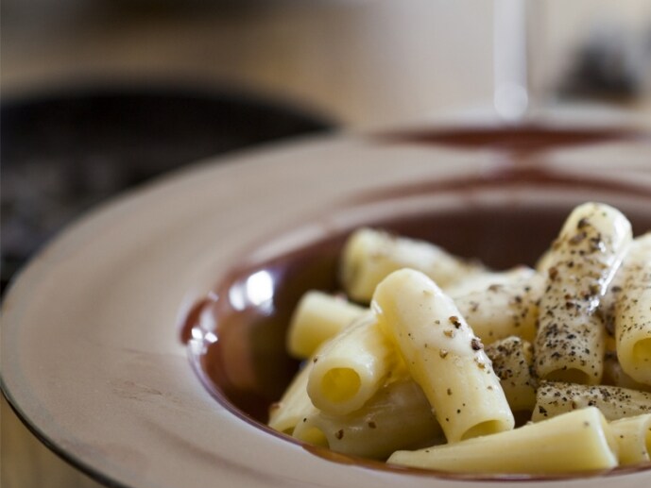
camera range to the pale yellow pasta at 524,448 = 0.407 metres
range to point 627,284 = 0.462 metres
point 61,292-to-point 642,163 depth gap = 0.081 metres
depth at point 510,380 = 0.443 metres
